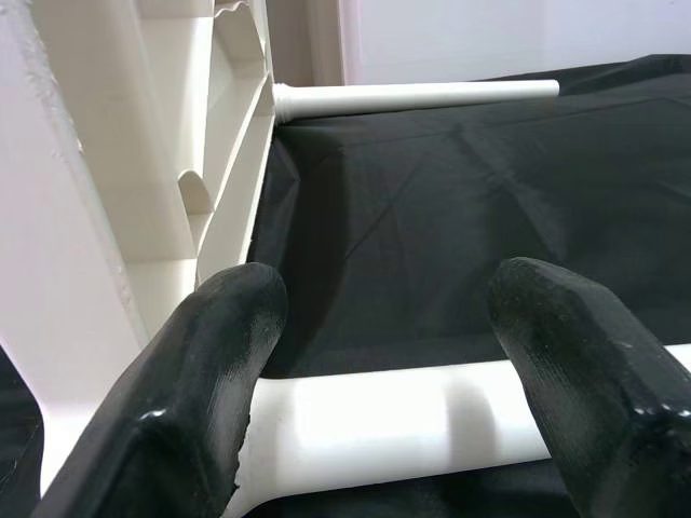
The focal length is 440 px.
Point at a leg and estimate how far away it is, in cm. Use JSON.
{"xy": [432, 426], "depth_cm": 13.8}
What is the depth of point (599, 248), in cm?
25.4
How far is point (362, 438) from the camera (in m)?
0.135
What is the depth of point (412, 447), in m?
0.137
